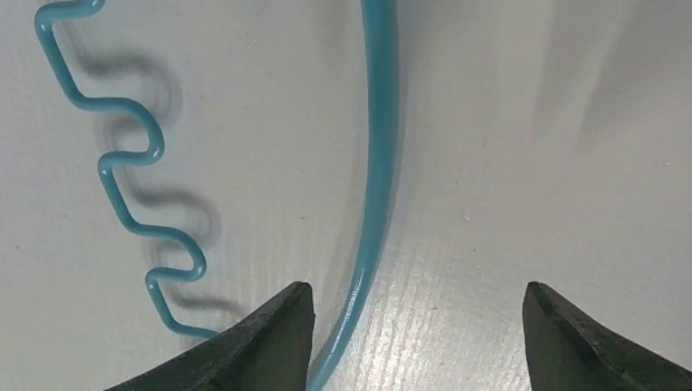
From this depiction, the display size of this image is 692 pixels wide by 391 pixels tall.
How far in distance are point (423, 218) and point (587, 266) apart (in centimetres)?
5.6

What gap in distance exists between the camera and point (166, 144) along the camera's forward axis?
203mm

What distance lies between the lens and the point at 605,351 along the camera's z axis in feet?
0.294

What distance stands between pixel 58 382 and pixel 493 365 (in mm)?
221

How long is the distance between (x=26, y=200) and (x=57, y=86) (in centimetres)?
5.7

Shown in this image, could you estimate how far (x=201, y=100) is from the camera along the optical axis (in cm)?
19.0

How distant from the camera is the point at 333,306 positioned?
0.706 ft

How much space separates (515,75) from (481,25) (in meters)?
0.017

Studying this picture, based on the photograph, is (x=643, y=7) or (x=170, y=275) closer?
(x=643, y=7)

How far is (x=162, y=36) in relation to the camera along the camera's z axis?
0.183 meters

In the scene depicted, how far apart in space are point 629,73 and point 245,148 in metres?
0.121

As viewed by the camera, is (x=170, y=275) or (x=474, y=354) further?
(x=170, y=275)

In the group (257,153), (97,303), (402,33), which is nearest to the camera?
(402,33)

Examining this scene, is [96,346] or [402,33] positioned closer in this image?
[402,33]

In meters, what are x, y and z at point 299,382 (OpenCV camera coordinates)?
(-0.011, 0.044, 0.133)

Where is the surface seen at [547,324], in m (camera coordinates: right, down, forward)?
(0.043, 0.028, 0.114)

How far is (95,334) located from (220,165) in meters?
0.123

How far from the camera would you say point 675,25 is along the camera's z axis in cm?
13.4

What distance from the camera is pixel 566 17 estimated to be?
14.2 centimetres

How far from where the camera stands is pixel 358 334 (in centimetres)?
21.9

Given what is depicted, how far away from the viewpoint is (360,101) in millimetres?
172

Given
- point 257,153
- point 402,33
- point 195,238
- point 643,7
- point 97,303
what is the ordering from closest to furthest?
point 643,7
point 402,33
point 257,153
point 195,238
point 97,303

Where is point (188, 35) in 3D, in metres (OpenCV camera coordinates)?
(-0.047, -0.048, 0.180)
